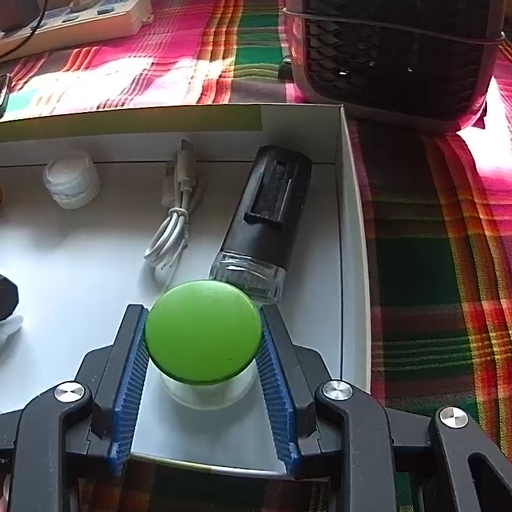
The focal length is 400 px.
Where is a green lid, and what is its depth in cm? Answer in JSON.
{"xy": [202, 329], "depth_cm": 10.5}
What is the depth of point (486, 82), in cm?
15.2
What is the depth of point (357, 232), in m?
0.122
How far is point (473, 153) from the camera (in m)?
0.180
